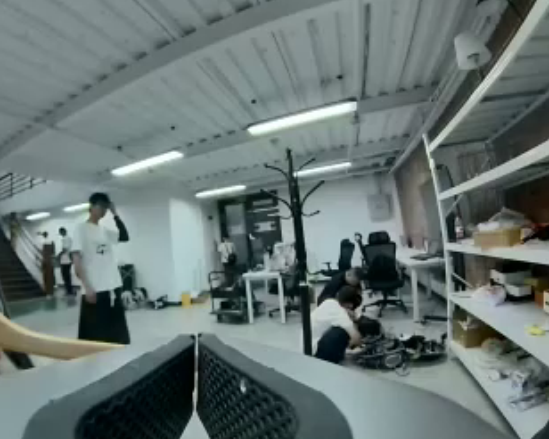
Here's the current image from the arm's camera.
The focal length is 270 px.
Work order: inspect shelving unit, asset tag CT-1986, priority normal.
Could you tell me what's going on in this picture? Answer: Several people are in a bright workshop-like office, with one standing on the left touching his head and others crouched on the floor near a heap of dark equipment, while a black gripper shows in the foreground.
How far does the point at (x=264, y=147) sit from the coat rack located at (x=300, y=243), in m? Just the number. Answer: 3.65
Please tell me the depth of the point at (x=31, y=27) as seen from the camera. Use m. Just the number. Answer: 1.15
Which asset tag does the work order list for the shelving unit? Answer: CT-1986
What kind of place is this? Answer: An indoor office or workshop
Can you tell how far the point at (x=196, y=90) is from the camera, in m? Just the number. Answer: 2.64
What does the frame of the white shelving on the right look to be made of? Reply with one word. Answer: Metal
